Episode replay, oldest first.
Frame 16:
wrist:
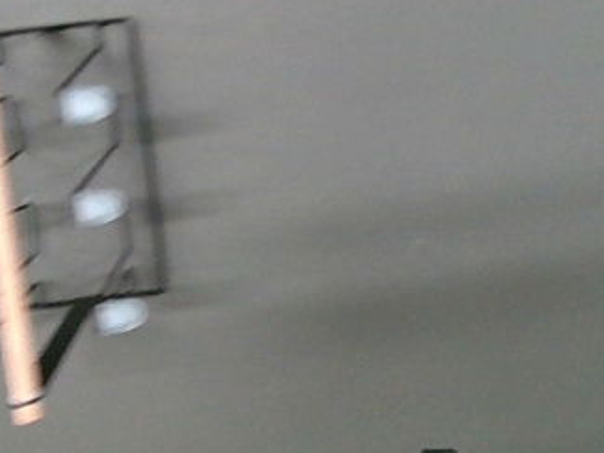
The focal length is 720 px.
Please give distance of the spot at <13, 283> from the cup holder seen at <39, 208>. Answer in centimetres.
17.5
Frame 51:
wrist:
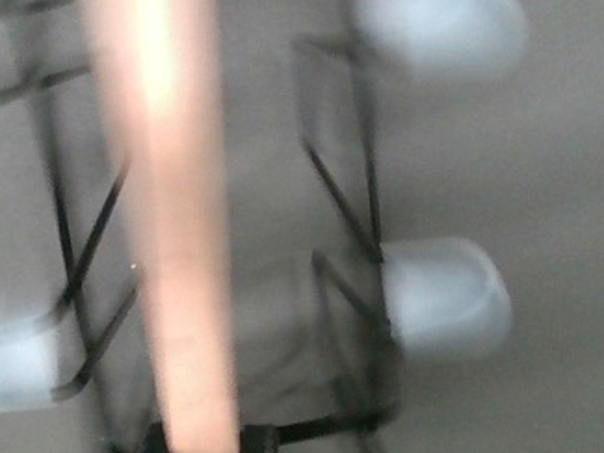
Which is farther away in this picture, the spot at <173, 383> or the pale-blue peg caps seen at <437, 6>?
pale-blue peg caps seen at <437, 6>
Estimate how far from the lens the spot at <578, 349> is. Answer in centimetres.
33.3
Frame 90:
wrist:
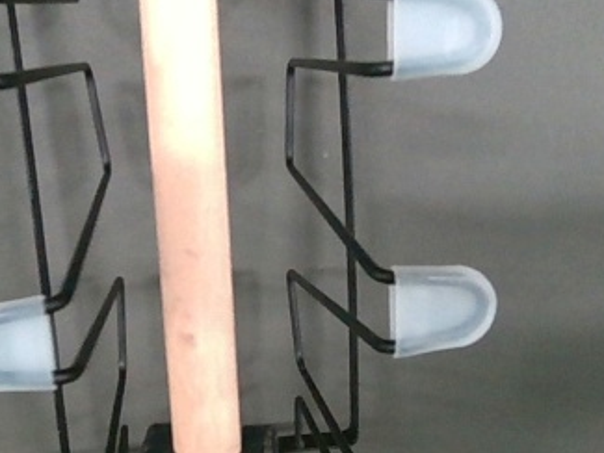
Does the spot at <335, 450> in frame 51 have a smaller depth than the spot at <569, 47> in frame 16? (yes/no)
Yes.
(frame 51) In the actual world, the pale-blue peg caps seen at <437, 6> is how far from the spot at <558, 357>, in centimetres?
16.5
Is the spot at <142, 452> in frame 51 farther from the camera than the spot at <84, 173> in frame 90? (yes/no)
No.
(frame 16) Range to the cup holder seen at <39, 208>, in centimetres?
58.4
